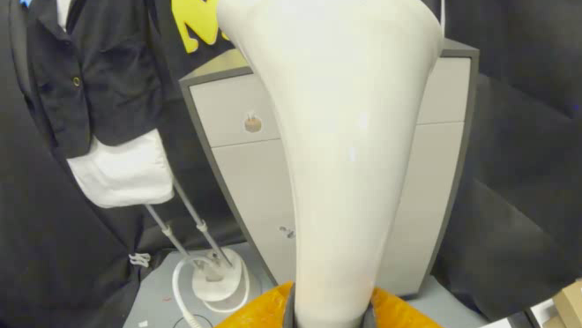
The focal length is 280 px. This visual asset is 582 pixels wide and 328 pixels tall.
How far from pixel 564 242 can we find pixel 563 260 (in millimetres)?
66

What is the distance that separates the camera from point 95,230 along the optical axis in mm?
1255

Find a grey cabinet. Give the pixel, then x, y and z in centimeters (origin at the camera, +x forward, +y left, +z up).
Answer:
(440, 143), at (52.8, -30.6, 5.2)

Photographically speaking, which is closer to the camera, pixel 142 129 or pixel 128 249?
pixel 142 129

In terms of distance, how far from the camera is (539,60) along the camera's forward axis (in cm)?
43.6

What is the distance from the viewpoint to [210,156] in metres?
0.56

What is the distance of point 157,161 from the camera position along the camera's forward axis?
0.58 meters

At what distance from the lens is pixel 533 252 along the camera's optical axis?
56.5cm

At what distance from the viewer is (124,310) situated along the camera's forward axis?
3.951 ft

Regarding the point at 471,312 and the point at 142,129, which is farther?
the point at 471,312

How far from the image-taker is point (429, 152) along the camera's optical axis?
542 millimetres

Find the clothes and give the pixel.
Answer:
(100, 49)

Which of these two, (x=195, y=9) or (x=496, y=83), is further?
(x=195, y=9)

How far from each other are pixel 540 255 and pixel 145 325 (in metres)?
1.77

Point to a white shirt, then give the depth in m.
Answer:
(124, 174), 0.577 m

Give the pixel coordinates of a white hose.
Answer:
[187, 305]

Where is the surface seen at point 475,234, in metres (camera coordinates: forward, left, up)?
(0.856, -0.672, -0.298)

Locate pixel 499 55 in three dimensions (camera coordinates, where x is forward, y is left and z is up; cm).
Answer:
(56.5, -55.3, 35.3)

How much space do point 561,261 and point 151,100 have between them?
3.702 feet

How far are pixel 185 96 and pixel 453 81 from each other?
0.49 meters

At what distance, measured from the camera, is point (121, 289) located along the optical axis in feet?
4.34
